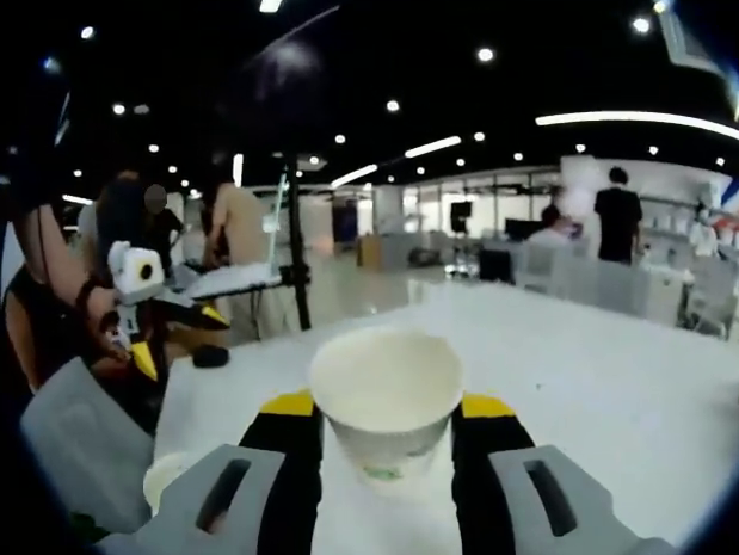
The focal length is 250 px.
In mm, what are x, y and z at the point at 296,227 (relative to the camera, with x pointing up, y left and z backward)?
(149, 217, -721)

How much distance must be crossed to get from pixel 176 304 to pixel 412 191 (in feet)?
19.308

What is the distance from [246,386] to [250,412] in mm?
82

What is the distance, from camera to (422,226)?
5759mm

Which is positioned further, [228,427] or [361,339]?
[228,427]

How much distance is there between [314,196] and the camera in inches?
232.27

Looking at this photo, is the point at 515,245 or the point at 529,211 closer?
the point at 515,245

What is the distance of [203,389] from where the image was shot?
0.371 m

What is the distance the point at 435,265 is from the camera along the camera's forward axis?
5.861m

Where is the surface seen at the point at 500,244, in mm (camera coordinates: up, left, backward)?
(631, -2418, -4214)

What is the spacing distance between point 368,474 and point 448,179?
6156 millimetres

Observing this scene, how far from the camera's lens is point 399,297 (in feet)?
12.246

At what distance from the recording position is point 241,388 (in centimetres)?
39.1

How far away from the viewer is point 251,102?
55.9 centimetres

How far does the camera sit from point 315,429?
0.264 ft

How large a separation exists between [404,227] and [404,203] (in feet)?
1.979

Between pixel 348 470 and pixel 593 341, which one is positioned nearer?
pixel 348 470
